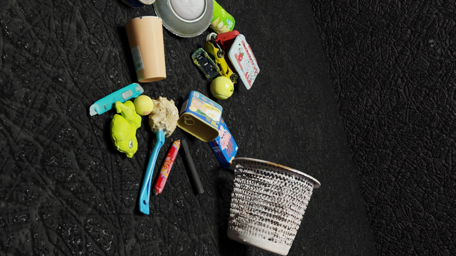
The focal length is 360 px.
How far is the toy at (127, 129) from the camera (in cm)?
66.7
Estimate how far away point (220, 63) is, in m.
1.014
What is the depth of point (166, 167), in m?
0.747
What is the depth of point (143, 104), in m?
0.699
